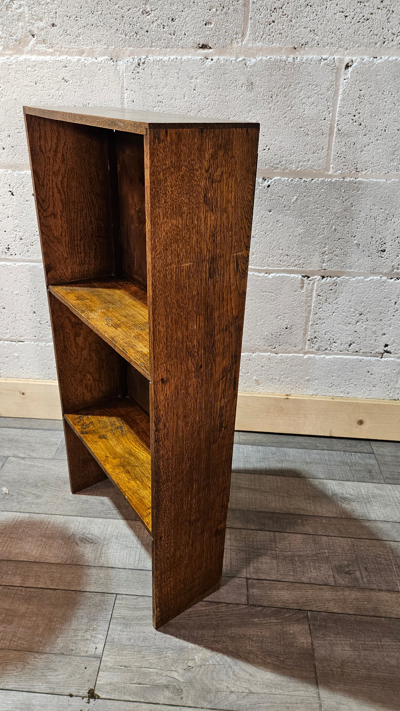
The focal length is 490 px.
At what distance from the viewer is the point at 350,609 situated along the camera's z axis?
1.27 metres

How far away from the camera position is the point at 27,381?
1938 mm

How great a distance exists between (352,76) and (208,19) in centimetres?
44

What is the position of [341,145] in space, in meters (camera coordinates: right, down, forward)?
(0.43, -0.63, 1.48)

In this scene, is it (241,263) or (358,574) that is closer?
(241,263)

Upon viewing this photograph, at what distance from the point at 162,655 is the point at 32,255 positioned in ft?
4.24

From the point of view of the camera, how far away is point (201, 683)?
109 centimetres

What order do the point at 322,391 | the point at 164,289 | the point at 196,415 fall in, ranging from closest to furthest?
1. the point at 164,289
2. the point at 196,415
3. the point at 322,391

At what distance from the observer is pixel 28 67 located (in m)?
1.48

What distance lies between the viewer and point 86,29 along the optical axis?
4.67 ft

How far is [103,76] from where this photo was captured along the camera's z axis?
4.83 feet

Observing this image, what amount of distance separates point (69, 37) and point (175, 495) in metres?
1.33

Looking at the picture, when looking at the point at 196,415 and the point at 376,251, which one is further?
the point at 376,251

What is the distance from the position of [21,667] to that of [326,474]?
1096 mm

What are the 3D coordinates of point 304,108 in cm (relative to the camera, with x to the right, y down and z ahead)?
(31, -72, 144)

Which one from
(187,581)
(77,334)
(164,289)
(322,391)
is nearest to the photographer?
(164,289)

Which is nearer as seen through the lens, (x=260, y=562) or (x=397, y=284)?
(x=260, y=562)

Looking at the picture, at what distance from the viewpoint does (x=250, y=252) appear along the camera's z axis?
5.49ft

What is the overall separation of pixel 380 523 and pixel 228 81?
141 centimetres

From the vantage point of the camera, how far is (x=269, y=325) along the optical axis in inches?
68.3

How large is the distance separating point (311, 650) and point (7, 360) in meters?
1.44

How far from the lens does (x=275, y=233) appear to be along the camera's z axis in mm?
1599

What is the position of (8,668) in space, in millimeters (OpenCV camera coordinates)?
(-433, 708, 1110)
